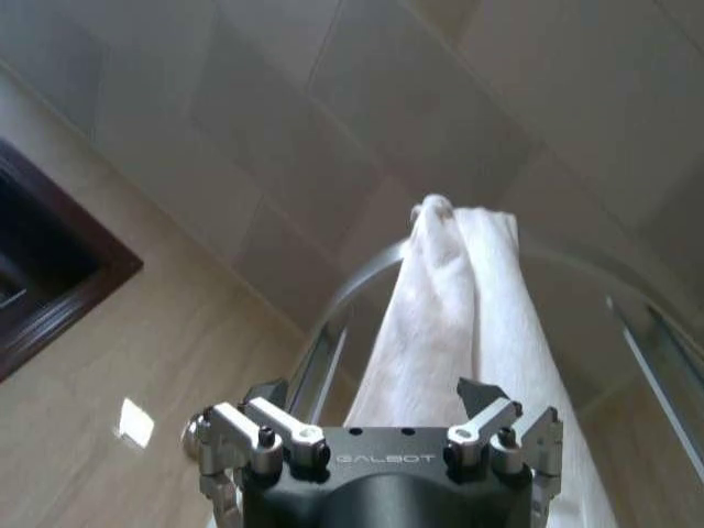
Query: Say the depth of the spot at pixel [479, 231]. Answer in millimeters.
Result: 541 mm
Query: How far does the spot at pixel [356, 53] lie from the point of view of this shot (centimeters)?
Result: 97.7 cm
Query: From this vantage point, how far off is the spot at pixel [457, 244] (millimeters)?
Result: 474 mm
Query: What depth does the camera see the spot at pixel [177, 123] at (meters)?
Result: 1.176 m
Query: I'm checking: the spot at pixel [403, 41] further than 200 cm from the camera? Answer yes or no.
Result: no
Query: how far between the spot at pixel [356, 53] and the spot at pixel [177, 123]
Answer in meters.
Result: 0.627 m
